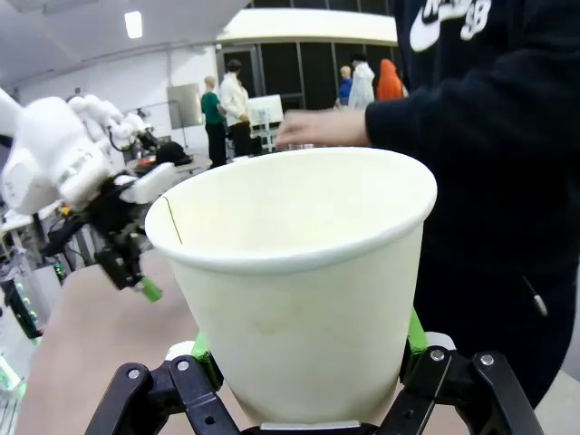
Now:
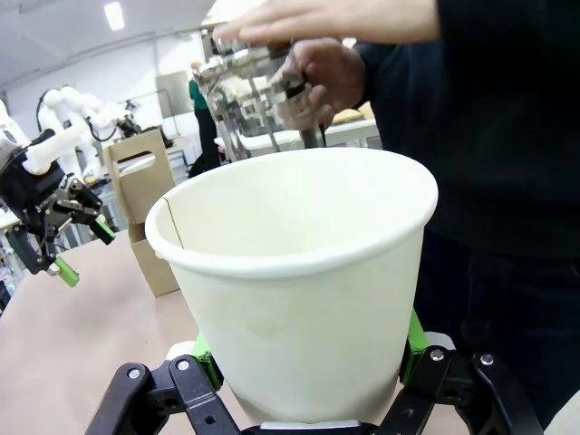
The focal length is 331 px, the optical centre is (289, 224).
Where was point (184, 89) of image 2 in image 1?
[195, 101]
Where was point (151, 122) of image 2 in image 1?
[161, 132]
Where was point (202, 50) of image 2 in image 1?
[215, 64]
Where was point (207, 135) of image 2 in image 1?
[215, 150]
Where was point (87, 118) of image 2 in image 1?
[107, 127]
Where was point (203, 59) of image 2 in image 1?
[215, 73]
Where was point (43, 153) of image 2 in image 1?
[143, 187]
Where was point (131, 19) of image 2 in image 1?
[151, 29]
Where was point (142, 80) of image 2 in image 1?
[154, 89]
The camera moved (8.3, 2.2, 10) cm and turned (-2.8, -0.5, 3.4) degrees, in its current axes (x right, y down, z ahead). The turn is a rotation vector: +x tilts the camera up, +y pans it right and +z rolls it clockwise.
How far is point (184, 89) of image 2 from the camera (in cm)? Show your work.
Match in image 1: (195, 101)
Lens distortion: too large to triangulate
Depth ≈ 561.3 cm
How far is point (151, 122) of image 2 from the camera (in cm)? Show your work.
Match in image 1: (161, 132)
Lens distortion: too large to triangulate
Depth ≈ 555.2 cm
